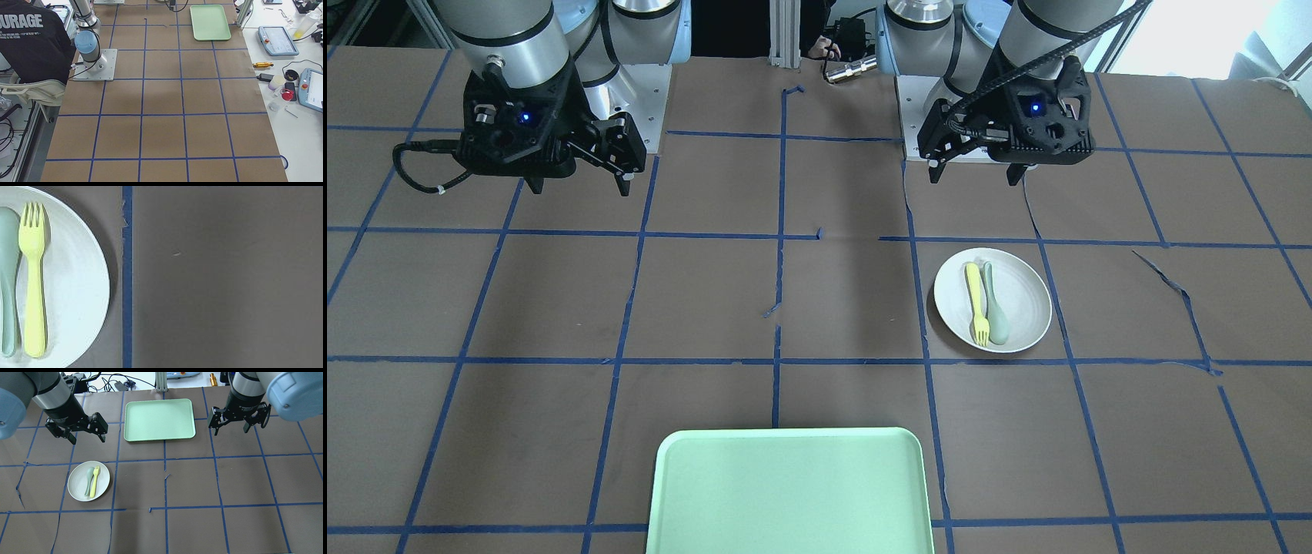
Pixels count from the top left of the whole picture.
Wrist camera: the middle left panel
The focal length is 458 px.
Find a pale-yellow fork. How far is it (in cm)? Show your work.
Position in the image: (33, 281)
Endpoints: (33, 202), (33, 357)
Size in pixels = 357 - 202 = 155 px
True size ~ 15.8 cm
Depth = focal length * true size / size in pixels = 458 * 15.8 / 155 = 46.7 cm
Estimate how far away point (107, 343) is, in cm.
49.7
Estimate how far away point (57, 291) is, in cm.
47.8
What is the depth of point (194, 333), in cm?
49.5
